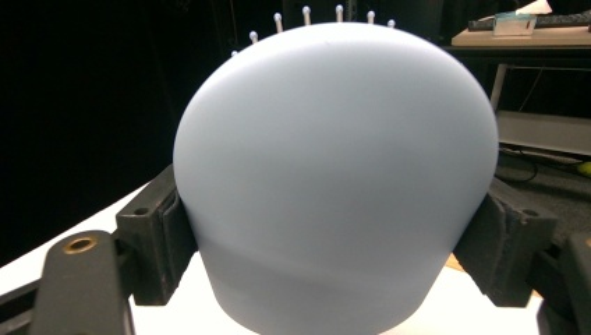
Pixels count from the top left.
**Please tell me whether pixel (558, 179) or the pale blue brush at (335, 173) is farther from the camera.**
pixel (558, 179)

**Quick one: depth of pixel (246, 264), in centimetres?**
7.9

**What's the camera depth reading for pixel (498, 99), in centimetres?**
126.8

**Which lies at the greater depth: pixel (491, 196) or pixel (209, 38)?**
pixel (209, 38)

